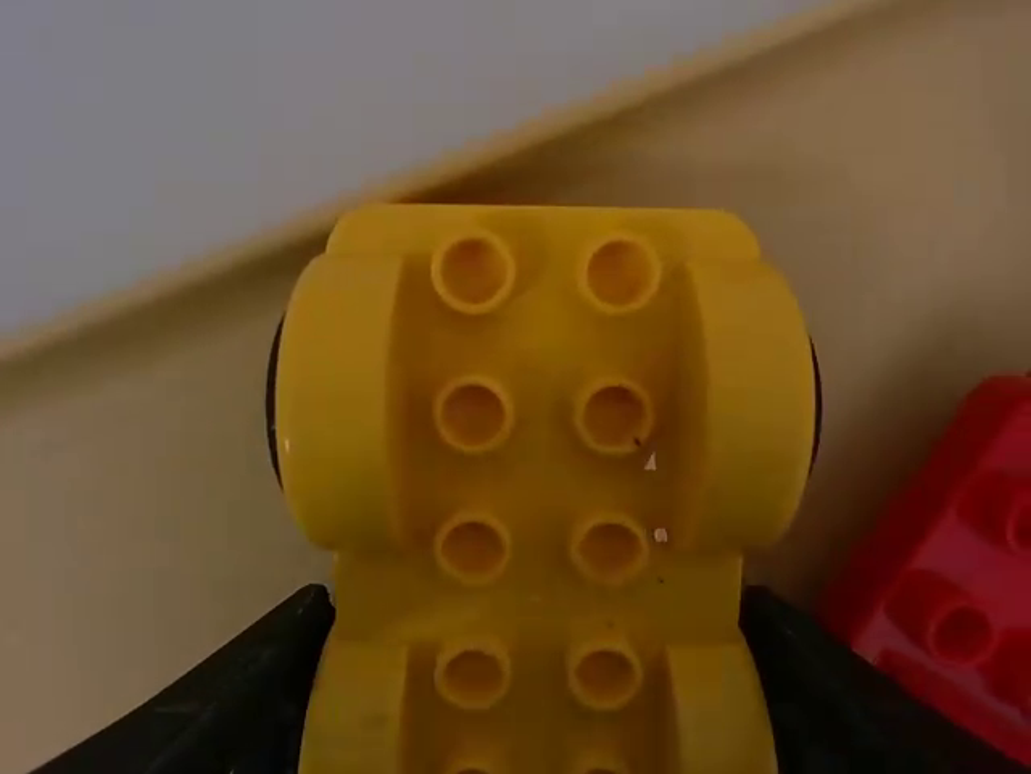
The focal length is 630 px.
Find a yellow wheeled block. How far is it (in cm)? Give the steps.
Pixel: (540, 420)
Opposite edges: (282, 489), (803, 489)
Size in the image = 803 - 282 = 521 px
Actual size ≈ 5.7 cm
Depth = focal length · actual size / size in the image = 630 · 5.7 / 521 = 6.9 cm
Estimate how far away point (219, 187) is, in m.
0.092
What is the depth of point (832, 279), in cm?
9.5
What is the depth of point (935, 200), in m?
0.094
